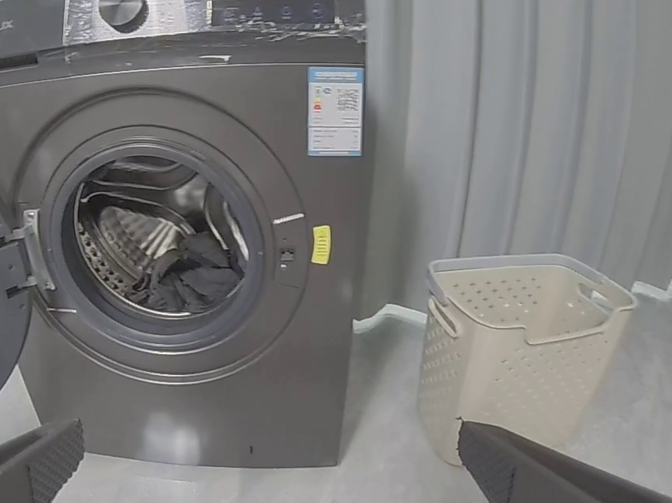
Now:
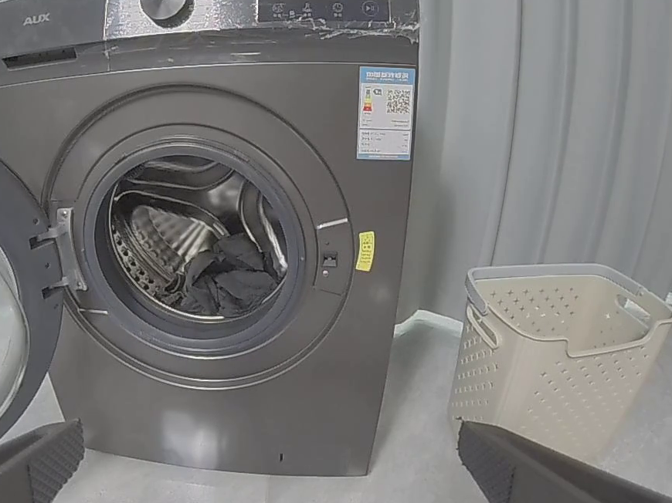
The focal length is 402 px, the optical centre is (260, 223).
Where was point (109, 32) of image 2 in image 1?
[68, 38]
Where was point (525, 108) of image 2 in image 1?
[486, 104]
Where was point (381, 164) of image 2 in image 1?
[333, 160]
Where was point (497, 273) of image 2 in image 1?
[459, 265]
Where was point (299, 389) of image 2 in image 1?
[264, 382]
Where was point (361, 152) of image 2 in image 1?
[313, 149]
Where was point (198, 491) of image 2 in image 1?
[173, 485]
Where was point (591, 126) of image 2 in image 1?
[552, 121]
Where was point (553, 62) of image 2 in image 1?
[513, 58]
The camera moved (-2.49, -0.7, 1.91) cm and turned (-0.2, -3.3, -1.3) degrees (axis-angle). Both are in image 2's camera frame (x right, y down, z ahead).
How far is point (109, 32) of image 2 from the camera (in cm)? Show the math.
Same point in image 1: (68, 38)
Lens distortion: too large to triangulate
Estimated depth ≈ 44.6 cm
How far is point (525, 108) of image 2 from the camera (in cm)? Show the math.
Same point in image 1: (486, 104)
Lens distortion: too large to triangulate
Estimated depth ≈ 94.4 cm
